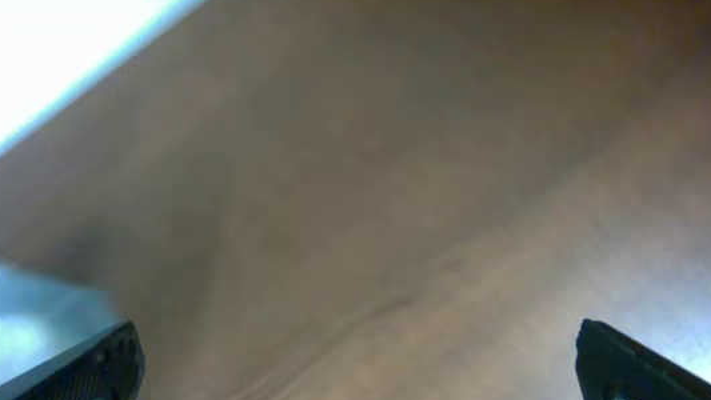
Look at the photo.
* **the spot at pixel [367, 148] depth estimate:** 0.395 meters
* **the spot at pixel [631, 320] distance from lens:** 0.327 meters
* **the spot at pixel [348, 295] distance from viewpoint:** 0.370 meters
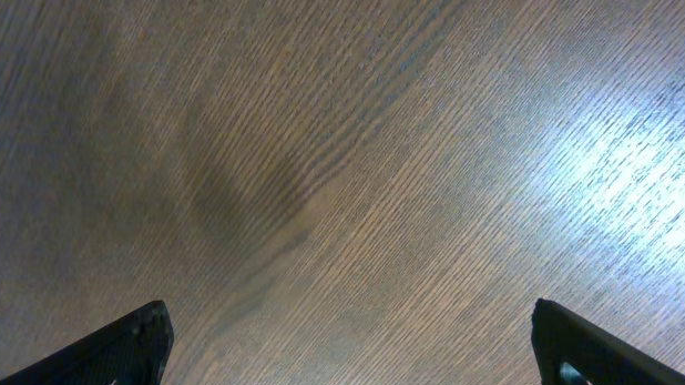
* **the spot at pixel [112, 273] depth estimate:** 0.223 meters
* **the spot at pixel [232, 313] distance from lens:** 0.222 meters
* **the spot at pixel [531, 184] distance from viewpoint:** 0.189 meters
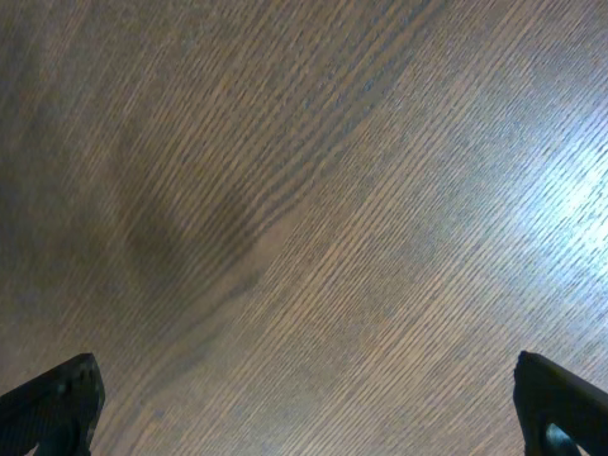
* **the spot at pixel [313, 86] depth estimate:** 0.184 meters
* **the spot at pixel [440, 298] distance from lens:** 0.201 meters
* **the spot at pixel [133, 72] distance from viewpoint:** 0.189 meters
